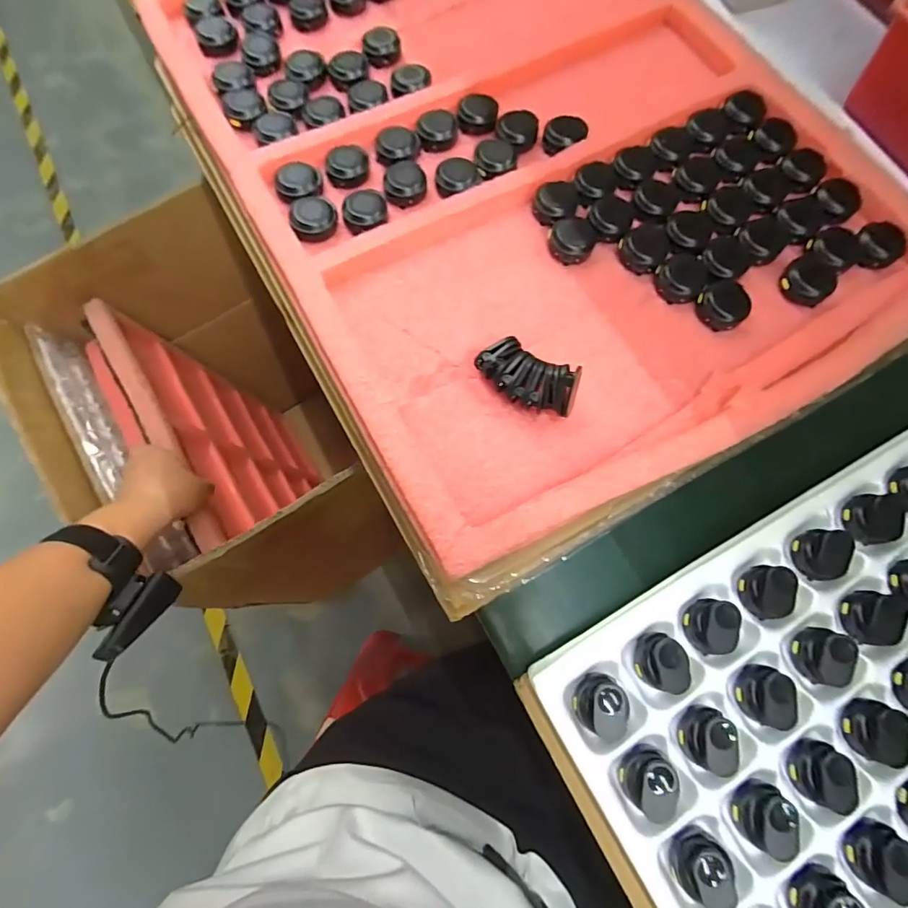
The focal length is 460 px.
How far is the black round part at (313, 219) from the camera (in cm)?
30.1
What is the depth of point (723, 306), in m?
0.284
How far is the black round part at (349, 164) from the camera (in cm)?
31.8
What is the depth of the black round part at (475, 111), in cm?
33.6
